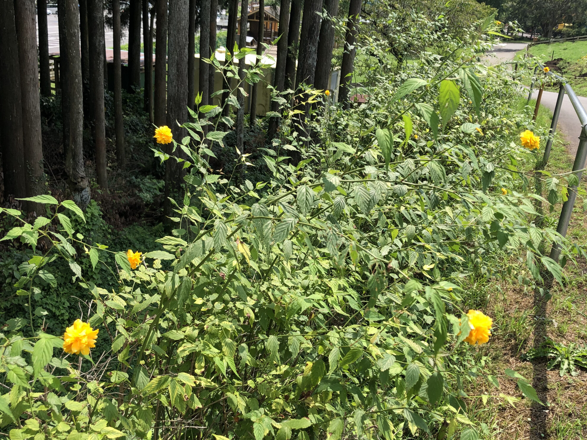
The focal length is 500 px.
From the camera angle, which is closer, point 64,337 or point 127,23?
point 64,337

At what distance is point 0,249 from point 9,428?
439cm

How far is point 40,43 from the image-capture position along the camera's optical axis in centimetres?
1078

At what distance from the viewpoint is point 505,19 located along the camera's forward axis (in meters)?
46.7

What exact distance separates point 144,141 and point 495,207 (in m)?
10.5

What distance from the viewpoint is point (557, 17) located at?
4678 cm

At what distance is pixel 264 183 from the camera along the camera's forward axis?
2.32m

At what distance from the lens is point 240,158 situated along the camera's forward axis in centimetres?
282

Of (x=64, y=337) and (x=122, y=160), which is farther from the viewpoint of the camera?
(x=122, y=160)

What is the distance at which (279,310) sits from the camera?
1.81 meters

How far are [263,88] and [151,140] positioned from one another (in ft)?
20.0

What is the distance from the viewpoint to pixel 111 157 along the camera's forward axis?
10.4 m

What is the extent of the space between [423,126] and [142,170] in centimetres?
700

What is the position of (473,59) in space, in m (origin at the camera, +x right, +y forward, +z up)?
(1.33, 3.71, 1.18)

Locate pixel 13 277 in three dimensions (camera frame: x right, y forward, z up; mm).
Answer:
(-3261, 5809, -671)

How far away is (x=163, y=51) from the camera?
923 cm

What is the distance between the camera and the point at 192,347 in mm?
1598

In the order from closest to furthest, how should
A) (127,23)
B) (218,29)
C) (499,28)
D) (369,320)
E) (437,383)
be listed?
1. (437,383)
2. (369,320)
3. (499,28)
4. (127,23)
5. (218,29)

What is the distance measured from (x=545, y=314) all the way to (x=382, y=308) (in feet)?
4.25

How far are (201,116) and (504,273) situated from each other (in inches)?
247

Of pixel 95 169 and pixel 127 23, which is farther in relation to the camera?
pixel 127 23

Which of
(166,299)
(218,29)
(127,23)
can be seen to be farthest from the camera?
(218,29)

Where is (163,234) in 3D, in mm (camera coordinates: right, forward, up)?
(-2033, 7831, -232)
